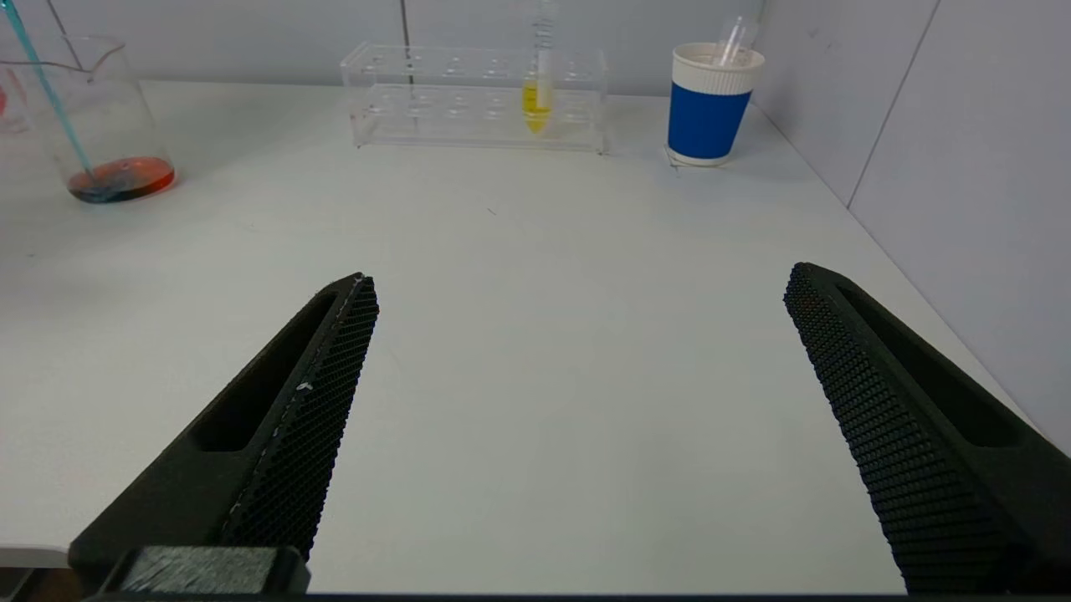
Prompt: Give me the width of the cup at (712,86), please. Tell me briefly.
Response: The cup at (712,86) is approximately 6.4 centimetres in width.

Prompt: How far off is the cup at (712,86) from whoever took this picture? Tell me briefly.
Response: The camera depth at the cup at (712,86) is 45.0 centimetres.

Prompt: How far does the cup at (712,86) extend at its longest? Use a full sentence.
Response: Measured along its longest side, the cup at (712,86) is about 10.8 centimetres.

